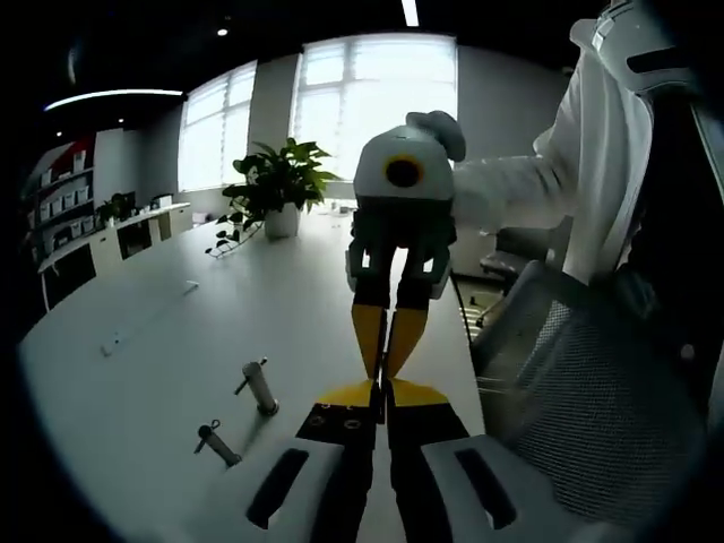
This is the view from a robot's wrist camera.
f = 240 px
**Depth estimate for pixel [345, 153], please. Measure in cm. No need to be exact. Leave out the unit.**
231

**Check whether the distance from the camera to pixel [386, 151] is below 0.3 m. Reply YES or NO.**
YES

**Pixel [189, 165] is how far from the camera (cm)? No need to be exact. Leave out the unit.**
268

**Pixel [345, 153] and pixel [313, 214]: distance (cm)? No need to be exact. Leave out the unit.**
146

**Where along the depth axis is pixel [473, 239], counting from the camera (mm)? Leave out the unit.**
2296

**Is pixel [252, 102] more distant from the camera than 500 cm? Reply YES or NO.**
NO

